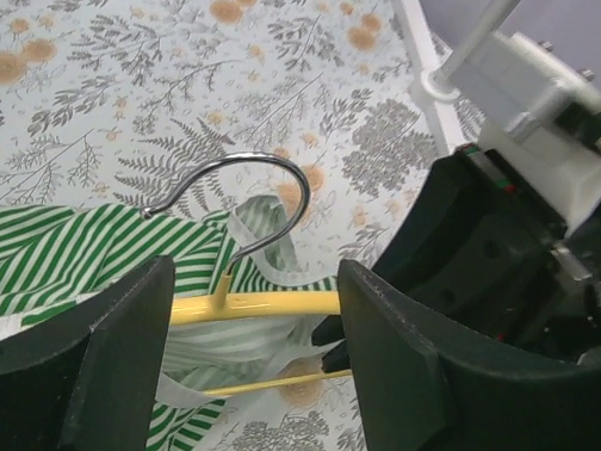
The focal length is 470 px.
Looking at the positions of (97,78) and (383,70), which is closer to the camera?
(97,78)

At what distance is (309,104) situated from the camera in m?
0.542

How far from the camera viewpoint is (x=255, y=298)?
19.8 centimetres

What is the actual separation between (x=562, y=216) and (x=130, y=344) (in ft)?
0.562

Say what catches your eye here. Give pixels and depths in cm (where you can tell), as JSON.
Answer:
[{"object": "yellow bar", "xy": [256, 306], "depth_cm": 19.7}, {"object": "metal hook", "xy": [303, 191]}]

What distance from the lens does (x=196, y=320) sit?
18.5 cm

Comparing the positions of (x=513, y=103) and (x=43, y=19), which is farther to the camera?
(x=43, y=19)

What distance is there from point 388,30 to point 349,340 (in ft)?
1.973

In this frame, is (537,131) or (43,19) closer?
(537,131)

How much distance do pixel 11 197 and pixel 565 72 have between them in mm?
407

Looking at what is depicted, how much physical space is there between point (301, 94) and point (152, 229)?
0.847ft

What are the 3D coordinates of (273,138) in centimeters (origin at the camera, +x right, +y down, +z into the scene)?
(-3.0, -9.4, 50.4)

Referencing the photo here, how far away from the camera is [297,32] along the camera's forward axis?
0.584 m

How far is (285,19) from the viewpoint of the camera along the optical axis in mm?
586

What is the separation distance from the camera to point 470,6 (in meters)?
0.669

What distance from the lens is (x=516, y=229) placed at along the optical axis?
0.630ft

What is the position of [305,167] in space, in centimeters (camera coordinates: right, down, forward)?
(0.5, -6.2, 50.4)

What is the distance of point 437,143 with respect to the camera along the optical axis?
0.580m
